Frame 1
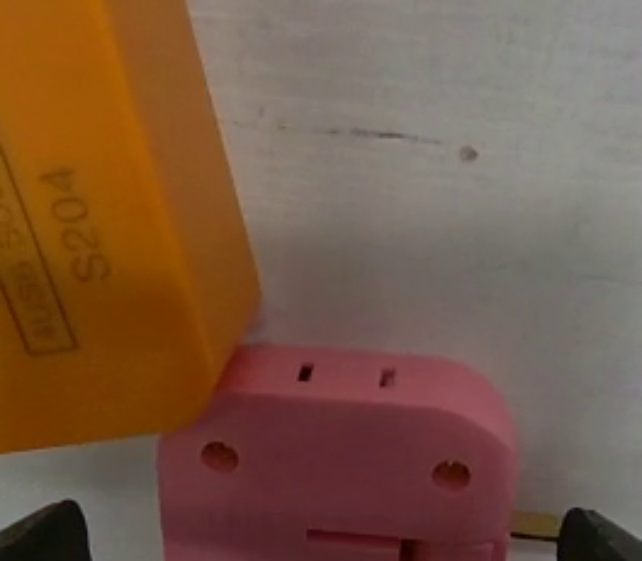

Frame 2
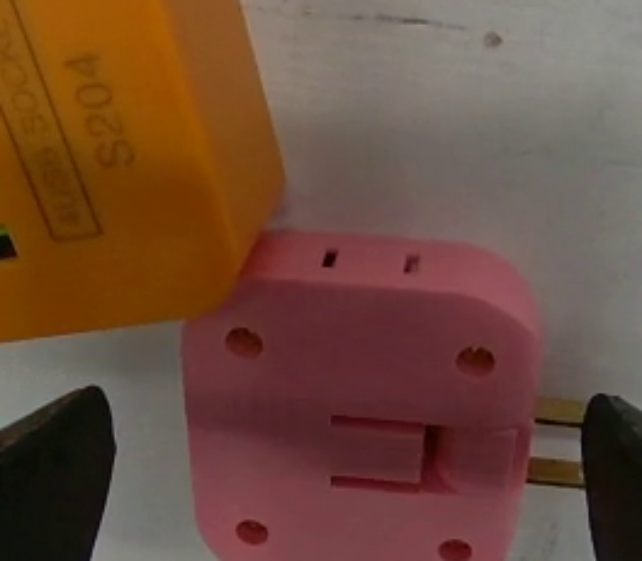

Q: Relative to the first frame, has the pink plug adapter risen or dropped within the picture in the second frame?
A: risen
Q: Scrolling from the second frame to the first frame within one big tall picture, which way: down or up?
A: up
